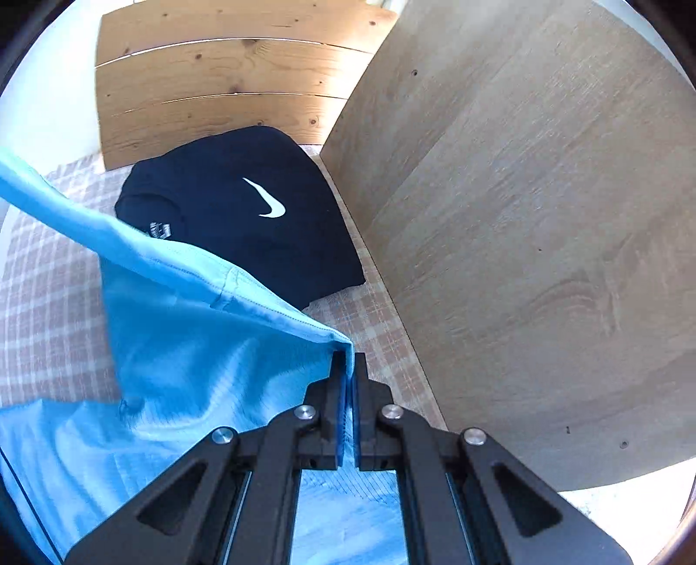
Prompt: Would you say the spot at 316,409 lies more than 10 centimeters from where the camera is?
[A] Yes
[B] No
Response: [B]

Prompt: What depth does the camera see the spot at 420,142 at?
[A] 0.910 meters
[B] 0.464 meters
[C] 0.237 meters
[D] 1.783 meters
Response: [C]

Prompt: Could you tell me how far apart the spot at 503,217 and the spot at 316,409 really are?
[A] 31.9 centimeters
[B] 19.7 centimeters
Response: [B]

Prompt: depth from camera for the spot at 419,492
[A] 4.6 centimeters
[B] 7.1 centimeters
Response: [A]

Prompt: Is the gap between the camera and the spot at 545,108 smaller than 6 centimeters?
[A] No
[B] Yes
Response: [A]

